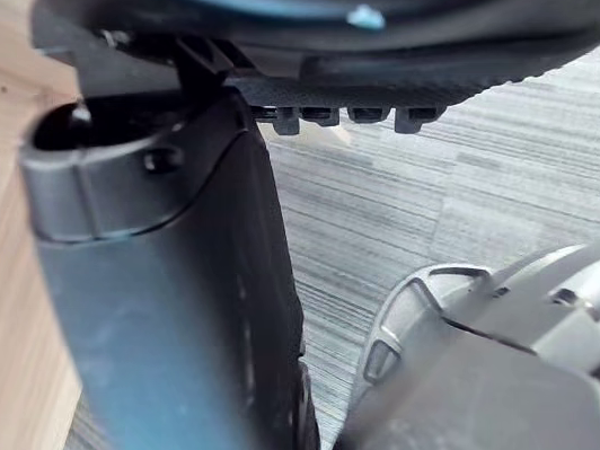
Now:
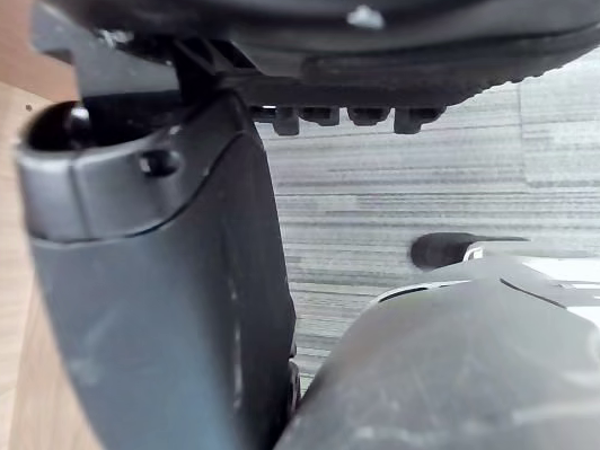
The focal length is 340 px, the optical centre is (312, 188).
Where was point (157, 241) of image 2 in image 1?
moved
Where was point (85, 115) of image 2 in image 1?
on the gripper
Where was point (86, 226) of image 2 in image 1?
moved
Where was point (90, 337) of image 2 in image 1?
moved
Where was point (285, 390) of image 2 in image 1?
on the gripper
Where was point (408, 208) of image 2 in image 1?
hidden
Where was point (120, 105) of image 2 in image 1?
on the gripper
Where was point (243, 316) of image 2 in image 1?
on the gripper
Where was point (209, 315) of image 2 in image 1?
moved
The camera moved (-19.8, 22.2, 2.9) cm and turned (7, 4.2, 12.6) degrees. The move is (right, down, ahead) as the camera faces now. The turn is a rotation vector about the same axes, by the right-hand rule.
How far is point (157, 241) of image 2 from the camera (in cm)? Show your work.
In image 1: it moved, so can't triangulate
Depth by eye ≈ 4.9 cm
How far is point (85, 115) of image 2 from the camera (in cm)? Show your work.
In image 1: it moves with the camera, so can't triangulate
Depth by eye ≈ 5.7 cm
